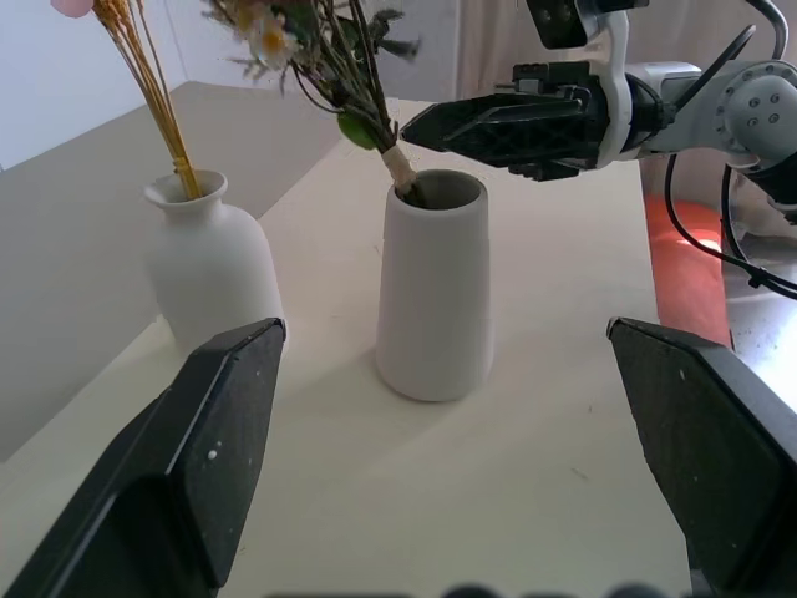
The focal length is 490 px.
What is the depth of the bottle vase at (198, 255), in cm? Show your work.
Physical size ≈ 7.3 cm
Edges: (147, 273), (264, 234)
Size in the image = sqrt((264 - 147)^2 + (273 - 234)^2) = 123 px
Depth = focal length * physical size / size in the image = 490 * 7.3 / 123 = 29.1 cm
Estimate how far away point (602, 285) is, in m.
0.416
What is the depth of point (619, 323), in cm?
10.0
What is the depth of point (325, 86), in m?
0.237
